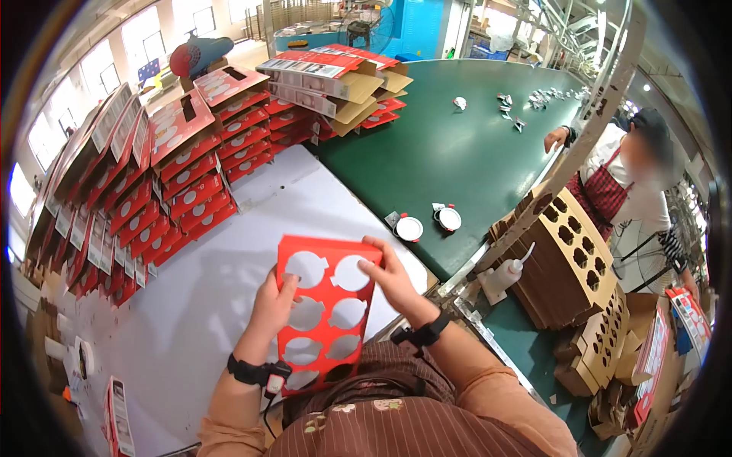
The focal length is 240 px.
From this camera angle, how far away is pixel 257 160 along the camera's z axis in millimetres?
739

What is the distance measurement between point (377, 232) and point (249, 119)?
1.689ft

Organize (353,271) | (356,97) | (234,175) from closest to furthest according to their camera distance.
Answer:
(353,271) → (356,97) → (234,175)

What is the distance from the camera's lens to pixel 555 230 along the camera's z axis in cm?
46.1

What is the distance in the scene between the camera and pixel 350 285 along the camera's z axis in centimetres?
39.2

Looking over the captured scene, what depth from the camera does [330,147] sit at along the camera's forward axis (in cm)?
84.1

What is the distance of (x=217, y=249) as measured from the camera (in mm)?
616

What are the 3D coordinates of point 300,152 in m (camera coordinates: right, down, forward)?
(-0.252, -0.316, 0.827)

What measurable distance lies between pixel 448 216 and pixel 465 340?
417mm

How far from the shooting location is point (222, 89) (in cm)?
46.9

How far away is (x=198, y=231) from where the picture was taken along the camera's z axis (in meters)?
0.59

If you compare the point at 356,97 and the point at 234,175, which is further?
the point at 234,175

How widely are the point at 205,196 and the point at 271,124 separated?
0.32 metres

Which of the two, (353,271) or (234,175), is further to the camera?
(234,175)

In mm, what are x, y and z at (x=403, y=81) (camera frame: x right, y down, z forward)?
(138, -584, 745)

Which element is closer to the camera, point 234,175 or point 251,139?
point 251,139

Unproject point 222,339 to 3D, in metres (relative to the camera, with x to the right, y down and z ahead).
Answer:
(-0.379, 0.273, 0.486)

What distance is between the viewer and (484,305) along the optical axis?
1.892ft

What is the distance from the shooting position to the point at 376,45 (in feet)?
5.49

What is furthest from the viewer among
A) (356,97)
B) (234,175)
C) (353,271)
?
(234,175)

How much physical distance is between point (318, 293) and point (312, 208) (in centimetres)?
37.2

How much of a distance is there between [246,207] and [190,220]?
20.4 centimetres

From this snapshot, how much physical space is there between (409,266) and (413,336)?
0.864 ft
